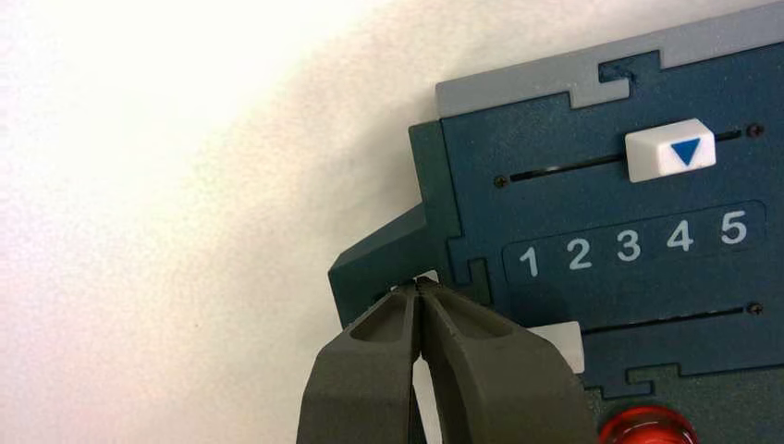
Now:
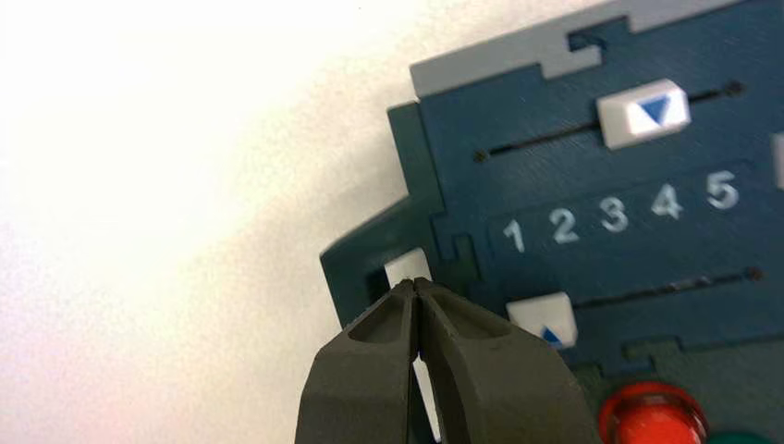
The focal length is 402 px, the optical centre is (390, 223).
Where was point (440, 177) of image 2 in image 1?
moved
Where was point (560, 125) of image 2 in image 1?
moved
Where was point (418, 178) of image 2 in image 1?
moved
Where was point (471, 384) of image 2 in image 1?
on the gripper
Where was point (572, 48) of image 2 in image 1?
moved
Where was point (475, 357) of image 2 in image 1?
on the gripper
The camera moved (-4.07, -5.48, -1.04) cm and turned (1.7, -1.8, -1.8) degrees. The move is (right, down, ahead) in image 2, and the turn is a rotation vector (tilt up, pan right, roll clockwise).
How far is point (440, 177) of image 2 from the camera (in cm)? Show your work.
Match in image 1: it moved, so can't triangulate
Estimated depth ≈ 13.4 cm
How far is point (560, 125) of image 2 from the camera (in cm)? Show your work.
Match in image 1: it moved, so can't triangulate
Estimated depth ≈ 12.4 cm
